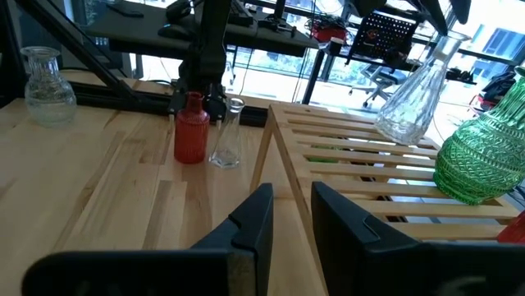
### Consider two claims. First: the red vase located at (192, 122) is farther from the lens than the green vase located at (480, 163). Second: the green vase located at (480, 163) is farther from the lens than the red vase located at (192, 122). Which one is wrong, the first claim or the second claim?
(1) the first claim (2) the second claim
2

### Which side of the red vase located at (192, 122), right or left in the camera view, faces away from the green vase located at (480, 163)?
(1) left (2) right
1

### Is the gripper's left side, from the camera's view, the side facing the green vase located at (480, 163)?
(1) yes (2) no
2

